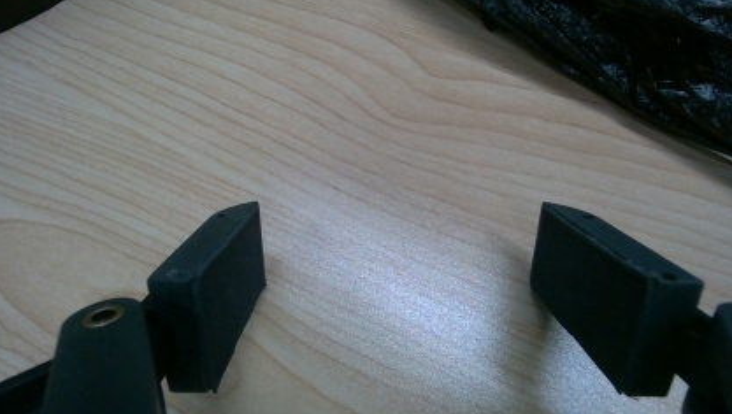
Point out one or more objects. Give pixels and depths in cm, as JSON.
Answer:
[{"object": "black bag", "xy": [625, 48], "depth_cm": 13.1}]

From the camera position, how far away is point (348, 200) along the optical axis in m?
0.118

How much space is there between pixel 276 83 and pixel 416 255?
0.272 ft

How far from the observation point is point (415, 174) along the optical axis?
0.123m

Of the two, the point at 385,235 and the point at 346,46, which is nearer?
the point at 385,235

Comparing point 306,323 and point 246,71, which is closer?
point 306,323

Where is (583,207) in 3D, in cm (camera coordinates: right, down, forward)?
(6.8, 0.0, 11.8)

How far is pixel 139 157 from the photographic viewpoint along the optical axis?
12.5 cm

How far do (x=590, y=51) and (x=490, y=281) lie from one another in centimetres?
9.3

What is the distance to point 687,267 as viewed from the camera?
0.109 m

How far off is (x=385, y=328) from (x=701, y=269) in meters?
0.092

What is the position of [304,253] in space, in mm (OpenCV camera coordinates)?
(-18, 13, 110)

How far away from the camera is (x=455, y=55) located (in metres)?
0.150

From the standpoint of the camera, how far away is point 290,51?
0.491ft

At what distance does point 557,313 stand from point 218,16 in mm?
166

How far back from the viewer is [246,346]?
0.097 meters

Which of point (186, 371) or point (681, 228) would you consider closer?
point (186, 371)

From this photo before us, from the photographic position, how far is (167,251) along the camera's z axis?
109 mm
